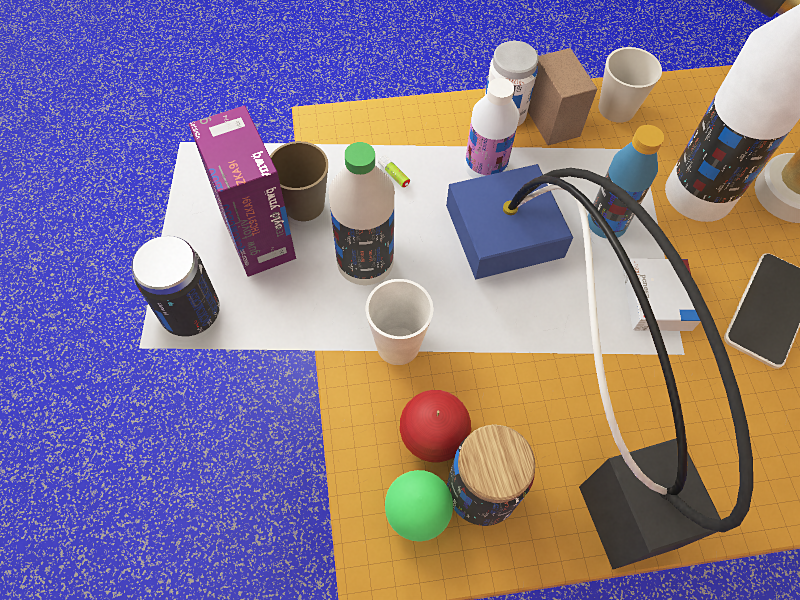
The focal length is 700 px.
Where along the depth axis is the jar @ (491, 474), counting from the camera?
About 61.6 cm.
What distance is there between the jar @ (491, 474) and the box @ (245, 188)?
About 36.6 cm.
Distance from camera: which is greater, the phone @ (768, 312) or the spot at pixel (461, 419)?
The phone @ (768, 312).
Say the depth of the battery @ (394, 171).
About 89.7 cm.
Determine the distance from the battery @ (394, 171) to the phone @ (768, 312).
About 48.1 cm.
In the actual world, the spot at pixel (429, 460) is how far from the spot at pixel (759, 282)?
About 46.1 cm.
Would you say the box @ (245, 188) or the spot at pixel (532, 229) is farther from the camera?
The spot at pixel (532, 229).
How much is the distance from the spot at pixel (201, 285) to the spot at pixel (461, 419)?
About 30.5 cm.
